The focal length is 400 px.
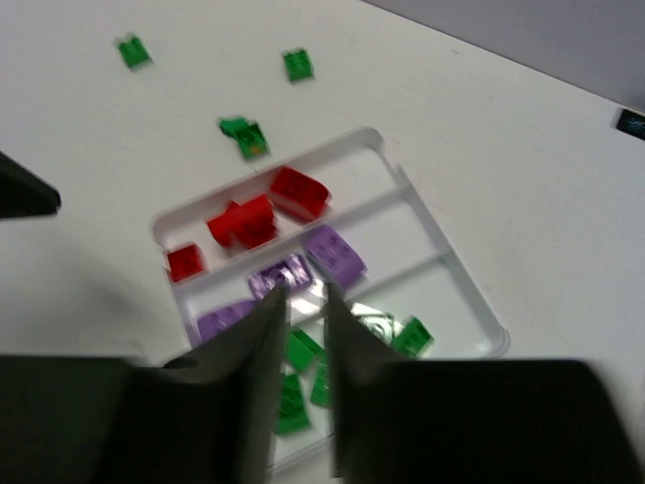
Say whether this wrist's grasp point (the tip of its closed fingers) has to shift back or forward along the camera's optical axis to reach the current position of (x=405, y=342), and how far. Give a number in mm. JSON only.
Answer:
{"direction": "forward", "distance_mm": 217}

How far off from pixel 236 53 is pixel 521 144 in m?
0.38

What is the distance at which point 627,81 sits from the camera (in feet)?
1.45

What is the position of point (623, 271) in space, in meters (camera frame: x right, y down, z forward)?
(0.310, 0.025, 0.402)

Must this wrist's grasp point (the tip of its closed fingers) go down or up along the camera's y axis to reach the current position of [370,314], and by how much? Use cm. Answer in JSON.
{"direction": "down", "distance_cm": 4.9}

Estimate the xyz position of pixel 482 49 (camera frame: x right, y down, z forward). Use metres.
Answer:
(0.205, -0.255, 0.503)

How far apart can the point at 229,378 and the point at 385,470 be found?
0.03m

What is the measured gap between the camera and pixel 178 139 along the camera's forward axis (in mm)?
478

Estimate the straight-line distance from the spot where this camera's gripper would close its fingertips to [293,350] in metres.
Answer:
0.22

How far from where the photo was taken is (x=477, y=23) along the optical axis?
0.48 m

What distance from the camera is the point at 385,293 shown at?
15.75 inches

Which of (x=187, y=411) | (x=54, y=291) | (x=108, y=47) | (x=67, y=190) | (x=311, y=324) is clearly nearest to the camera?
(x=187, y=411)

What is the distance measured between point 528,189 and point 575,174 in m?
0.06

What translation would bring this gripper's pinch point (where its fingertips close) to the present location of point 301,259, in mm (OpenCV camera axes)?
(-15, -5, 253)

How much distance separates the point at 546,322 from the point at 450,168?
0.19m

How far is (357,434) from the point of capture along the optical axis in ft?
0.19

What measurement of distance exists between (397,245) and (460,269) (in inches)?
2.73

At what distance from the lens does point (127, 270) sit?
1.396 feet

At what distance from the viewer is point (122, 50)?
20.00 inches

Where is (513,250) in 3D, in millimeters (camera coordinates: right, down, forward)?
(201, 3, 414)

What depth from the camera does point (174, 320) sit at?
1.329 ft

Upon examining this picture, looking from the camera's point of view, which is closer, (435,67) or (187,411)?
(187,411)

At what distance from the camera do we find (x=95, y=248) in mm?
435

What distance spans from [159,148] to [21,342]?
25.6 cm

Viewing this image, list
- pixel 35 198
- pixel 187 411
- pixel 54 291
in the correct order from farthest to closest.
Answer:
1. pixel 54 291
2. pixel 35 198
3. pixel 187 411

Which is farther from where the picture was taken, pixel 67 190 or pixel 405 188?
pixel 67 190

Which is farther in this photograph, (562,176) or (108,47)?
(108,47)
